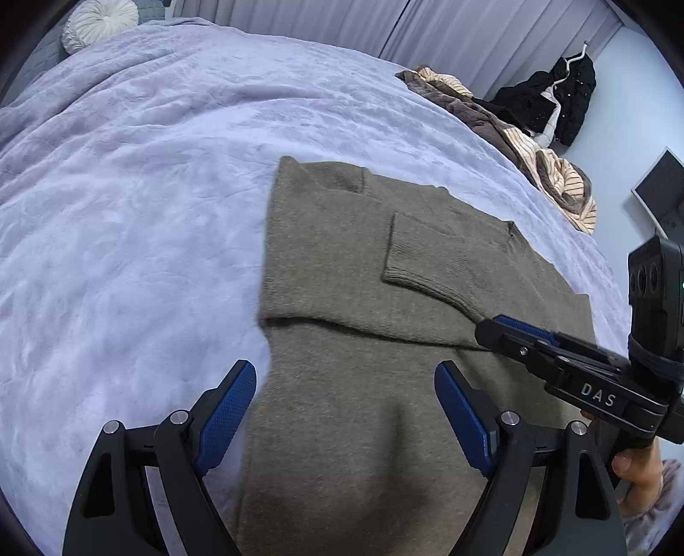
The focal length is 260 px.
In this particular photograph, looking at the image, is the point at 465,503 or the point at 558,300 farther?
the point at 558,300

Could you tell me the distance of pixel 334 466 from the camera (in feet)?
0.37

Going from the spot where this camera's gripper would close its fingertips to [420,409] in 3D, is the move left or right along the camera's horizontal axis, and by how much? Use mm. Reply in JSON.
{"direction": "right", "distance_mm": 46}

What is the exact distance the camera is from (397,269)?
0.20m

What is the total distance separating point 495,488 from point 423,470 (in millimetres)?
97

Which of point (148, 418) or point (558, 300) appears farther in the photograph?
point (558, 300)

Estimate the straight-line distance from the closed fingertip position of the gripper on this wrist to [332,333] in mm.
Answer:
29

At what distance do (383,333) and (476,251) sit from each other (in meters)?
0.16

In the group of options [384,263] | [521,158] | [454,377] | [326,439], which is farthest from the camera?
[521,158]

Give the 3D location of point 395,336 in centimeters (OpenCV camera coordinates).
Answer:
(3.3, 2.8, 16.6)

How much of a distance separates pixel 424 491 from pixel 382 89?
0.71 m

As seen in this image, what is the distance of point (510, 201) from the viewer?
35.4 cm

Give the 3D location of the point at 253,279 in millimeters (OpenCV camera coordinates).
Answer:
(-60, -8, 168)

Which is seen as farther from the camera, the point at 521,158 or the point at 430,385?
the point at 521,158

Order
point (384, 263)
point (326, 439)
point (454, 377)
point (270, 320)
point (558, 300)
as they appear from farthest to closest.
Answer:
point (558, 300) → point (384, 263) → point (270, 320) → point (326, 439) → point (454, 377)

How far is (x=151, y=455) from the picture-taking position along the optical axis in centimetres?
5.5

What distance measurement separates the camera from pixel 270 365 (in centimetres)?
13.7

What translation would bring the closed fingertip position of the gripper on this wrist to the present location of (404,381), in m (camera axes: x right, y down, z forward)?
(0.037, 0.020, 0.023)

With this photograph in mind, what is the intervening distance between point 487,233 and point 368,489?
0.995 ft

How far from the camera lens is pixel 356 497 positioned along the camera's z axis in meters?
0.10

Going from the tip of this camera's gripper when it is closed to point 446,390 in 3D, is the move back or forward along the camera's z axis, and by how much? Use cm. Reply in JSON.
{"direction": "back", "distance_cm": 3.1}

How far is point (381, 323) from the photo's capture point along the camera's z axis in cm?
16.8

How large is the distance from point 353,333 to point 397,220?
4.89 inches

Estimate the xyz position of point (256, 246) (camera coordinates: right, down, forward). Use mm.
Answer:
(-64, -33, 182)

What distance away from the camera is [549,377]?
10.4cm

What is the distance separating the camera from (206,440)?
64 mm

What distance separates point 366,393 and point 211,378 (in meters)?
0.09
